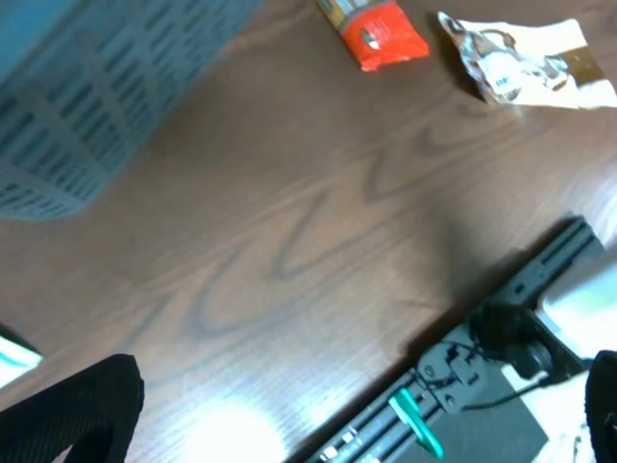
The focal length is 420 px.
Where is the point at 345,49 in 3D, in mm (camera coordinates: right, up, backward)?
(44, 218, -497)

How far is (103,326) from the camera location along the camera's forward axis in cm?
40.0

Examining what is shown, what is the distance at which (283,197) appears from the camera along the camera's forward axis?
453 millimetres

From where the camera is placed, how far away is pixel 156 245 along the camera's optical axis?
1.380ft

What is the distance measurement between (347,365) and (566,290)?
22.4cm

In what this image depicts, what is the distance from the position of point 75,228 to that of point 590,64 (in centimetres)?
65.3

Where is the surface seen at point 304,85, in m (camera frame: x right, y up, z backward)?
(-0.004, 0.167, -0.479)

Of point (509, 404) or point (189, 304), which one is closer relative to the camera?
point (189, 304)

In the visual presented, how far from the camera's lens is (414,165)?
1.611 feet

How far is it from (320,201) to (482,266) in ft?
0.693

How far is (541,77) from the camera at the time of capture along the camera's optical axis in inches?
19.82

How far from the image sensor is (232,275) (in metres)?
0.430

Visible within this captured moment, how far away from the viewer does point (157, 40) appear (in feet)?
0.911

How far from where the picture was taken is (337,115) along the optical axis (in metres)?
0.482

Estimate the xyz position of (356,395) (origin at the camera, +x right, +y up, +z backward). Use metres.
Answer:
(0.051, -0.172, -0.436)

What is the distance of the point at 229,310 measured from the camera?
42.4 centimetres

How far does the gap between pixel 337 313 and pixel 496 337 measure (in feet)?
0.530

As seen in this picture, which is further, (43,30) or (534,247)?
(534,247)

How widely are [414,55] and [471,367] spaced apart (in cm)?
36.6

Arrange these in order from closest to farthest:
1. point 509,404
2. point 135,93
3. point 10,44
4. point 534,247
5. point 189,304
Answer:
point 10,44
point 135,93
point 189,304
point 509,404
point 534,247

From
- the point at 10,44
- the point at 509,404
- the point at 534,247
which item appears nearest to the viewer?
the point at 10,44

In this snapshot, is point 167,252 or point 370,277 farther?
point 370,277

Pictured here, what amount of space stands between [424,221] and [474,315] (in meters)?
0.120
